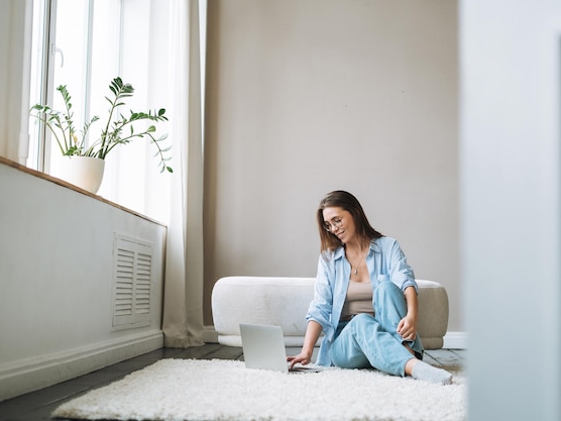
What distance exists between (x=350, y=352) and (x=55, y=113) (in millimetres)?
1544

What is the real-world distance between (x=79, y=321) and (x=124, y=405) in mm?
928

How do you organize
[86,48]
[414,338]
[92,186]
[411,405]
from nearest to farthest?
[411,405], [414,338], [92,186], [86,48]

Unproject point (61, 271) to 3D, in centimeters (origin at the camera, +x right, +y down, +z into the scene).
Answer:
(-72, 20, 223)

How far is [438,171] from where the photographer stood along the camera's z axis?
4099 millimetres

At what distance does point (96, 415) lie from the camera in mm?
1467

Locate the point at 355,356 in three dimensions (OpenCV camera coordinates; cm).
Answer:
(27, 53, 246)

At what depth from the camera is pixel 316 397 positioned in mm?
1730

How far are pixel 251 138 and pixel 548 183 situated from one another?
362 cm

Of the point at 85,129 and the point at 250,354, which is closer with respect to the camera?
the point at 250,354

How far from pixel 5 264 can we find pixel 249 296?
168cm

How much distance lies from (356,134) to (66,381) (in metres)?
2.48

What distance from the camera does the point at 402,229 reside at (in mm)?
4064

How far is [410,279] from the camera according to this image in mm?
2510

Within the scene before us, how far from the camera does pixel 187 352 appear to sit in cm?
323

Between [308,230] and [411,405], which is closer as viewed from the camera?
[411,405]

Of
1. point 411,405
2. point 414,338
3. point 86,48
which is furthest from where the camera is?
point 86,48

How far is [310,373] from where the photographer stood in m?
2.30

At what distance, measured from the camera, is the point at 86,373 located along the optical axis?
2.40 metres

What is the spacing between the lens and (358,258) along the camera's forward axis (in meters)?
2.70

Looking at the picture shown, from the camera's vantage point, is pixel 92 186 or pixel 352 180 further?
pixel 352 180

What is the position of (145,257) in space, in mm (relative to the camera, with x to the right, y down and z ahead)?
(-664, 234, 3333)

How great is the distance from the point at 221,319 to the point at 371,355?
4.19ft
